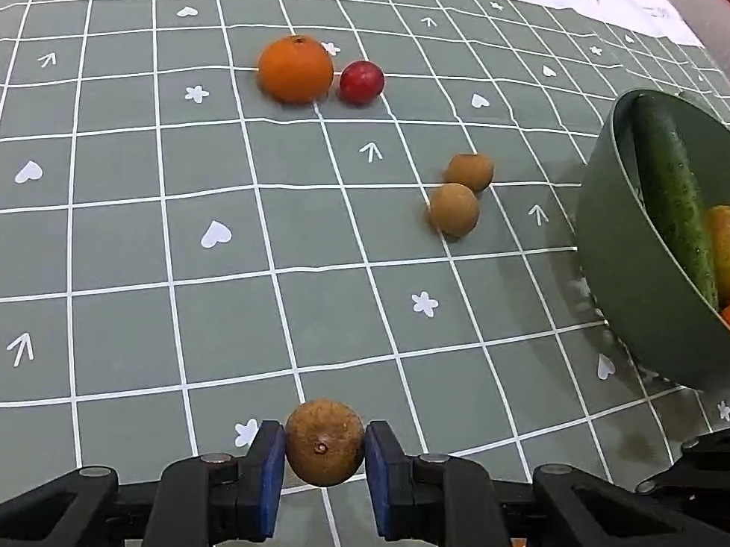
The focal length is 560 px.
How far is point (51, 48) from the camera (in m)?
0.304
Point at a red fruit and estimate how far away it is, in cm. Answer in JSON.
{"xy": [363, 78], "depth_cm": 31.7}
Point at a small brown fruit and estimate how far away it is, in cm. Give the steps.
Location: (326, 429)
Endpoints: (324, 398), (324, 486)
Size in pixels = 486 - 398 = 88 px
Physical size ≈ 2.5 cm
Distance = focal length × physical size / size in pixels = 560 × 2.5 / 88 = 15.9 cm
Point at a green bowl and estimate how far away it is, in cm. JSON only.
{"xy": [654, 307], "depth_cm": 23.4}
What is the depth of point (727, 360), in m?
0.212
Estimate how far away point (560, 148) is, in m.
0.361
